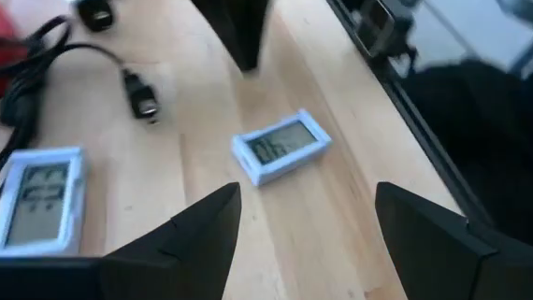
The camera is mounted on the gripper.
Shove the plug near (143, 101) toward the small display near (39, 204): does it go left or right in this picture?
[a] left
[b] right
a
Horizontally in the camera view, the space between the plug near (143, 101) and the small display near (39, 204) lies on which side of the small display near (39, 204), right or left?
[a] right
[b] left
a
